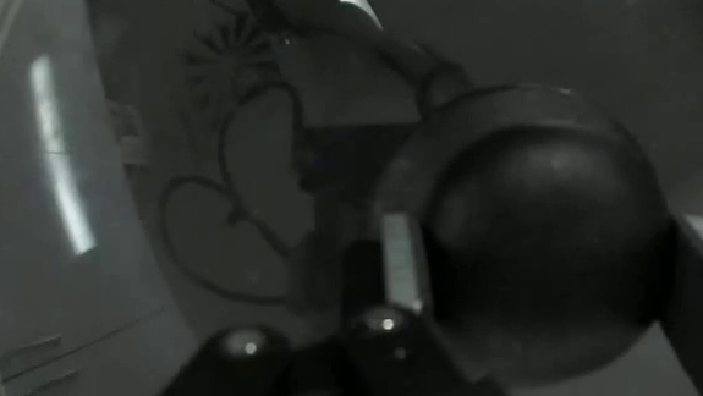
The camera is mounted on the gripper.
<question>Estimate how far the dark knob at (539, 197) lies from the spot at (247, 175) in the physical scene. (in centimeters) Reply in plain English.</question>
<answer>It's about 7.8 centimeters.</answer>
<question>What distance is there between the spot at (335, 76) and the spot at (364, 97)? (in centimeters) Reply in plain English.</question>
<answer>Approximately 0.8 centimeters.</answer>
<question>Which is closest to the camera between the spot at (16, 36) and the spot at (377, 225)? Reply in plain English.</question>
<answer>The spot at (377, 225) is closer to the camera.</answer>
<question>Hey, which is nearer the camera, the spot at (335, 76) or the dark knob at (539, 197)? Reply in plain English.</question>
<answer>I'd say the dark knob at (539, 197).</answer>
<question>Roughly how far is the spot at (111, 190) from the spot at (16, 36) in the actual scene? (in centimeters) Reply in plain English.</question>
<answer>About 4.1 centimeters.</answer>
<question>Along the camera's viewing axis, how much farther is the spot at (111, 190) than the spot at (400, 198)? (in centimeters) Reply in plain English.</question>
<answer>Depth difference is 4.2 centimeters.</answer>
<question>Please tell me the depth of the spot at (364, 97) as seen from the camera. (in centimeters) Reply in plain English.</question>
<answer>Depth: 20.8 centimeters.</answer>
